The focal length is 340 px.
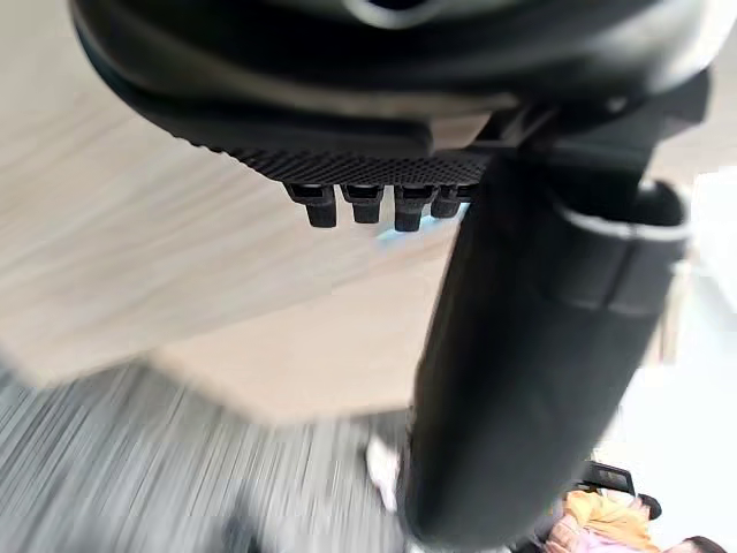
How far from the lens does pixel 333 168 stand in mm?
73

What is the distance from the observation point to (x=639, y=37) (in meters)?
0.038

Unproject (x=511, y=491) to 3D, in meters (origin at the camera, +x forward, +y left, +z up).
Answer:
(0.061, -0.023, -0.036)

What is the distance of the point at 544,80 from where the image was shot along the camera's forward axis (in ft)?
0.138

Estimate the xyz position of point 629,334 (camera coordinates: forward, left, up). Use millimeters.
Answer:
(49, -34, -6)

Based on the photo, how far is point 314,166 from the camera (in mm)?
74

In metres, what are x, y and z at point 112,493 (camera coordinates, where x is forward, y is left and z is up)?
(0.574, 0.458, -0.339)

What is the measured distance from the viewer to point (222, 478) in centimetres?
75.8

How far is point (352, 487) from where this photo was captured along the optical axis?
1.123 metres

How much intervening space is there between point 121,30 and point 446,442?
77 mm

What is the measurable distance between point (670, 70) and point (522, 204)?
0.073 feet

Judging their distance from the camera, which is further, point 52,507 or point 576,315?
point 52,507

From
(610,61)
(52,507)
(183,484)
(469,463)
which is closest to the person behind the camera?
(610,61)

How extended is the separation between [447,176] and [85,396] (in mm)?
742

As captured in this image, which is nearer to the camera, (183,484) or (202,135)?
(202,135)

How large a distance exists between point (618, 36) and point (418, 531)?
9.0cm

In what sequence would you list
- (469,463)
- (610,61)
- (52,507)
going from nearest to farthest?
(610,61) → (469,463) → (52,507)

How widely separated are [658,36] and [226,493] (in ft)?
3.070

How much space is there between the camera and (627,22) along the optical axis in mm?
37

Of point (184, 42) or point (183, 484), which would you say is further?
point (183, 484)

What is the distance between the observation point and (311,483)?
3.199 ft

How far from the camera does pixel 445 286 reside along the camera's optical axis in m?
0.065
